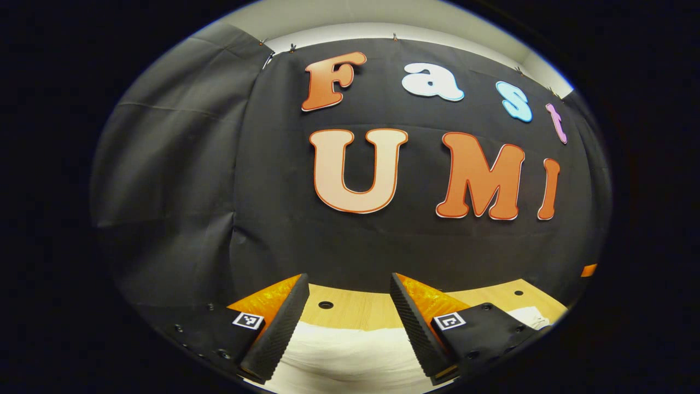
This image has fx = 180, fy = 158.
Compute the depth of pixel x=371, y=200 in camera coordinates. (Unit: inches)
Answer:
Roughly 22.4 in.
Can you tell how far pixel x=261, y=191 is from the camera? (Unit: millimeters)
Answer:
Roughly 599 mm.
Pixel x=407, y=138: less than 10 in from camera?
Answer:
No.
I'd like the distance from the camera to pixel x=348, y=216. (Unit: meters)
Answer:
Roughly 0.600 m.
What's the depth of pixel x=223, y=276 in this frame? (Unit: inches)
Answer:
Roughly 19.8 in.
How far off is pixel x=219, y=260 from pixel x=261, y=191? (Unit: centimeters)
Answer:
Roughly 36.4 cm.
